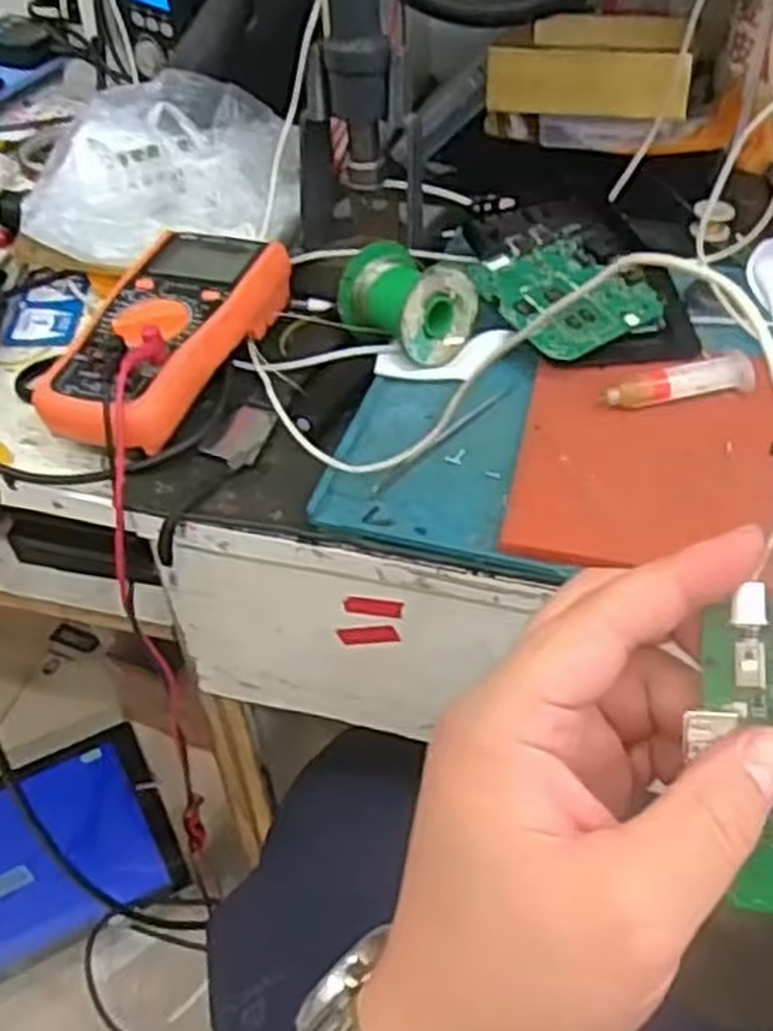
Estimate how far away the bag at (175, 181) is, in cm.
68.8
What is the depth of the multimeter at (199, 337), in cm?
59.3
